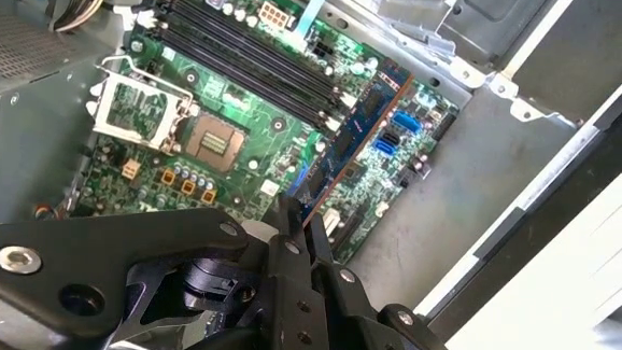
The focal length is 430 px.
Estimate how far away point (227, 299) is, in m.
0.11
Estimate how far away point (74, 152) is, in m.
0.34
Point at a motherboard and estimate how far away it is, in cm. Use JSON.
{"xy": [224, 114], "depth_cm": 33.4}
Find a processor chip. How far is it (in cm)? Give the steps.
Location: (216, 141)
Endpoints: (193, 131), (237, 154)
Apparent size = √((237 - 193)² + (154 - 131)²) = 50 px
Physical size ≈ 3.9 cm
Distance = focal length · physical size / apparent size = 430 · 3.9 / 50 = 33.5 cm
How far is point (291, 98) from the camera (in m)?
0.32
